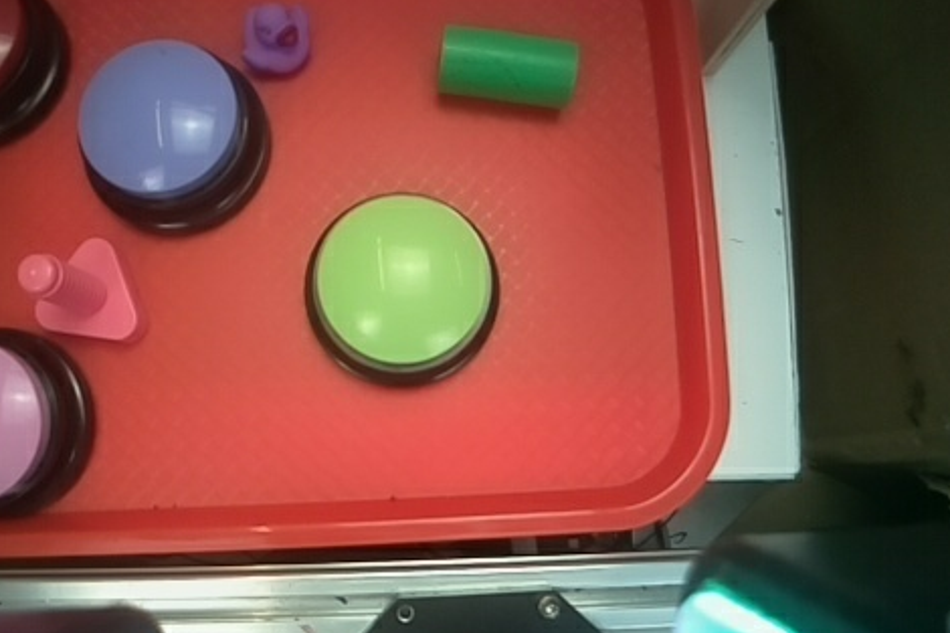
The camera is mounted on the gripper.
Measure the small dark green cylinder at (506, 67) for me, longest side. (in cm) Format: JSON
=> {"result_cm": 6.0}
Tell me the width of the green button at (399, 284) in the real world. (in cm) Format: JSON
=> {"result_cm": 7.7}
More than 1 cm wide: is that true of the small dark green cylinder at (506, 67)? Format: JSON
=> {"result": true}
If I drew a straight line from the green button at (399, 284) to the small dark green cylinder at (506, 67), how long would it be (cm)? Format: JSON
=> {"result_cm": 11.0}
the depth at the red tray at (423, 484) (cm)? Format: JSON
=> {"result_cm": 29.7}
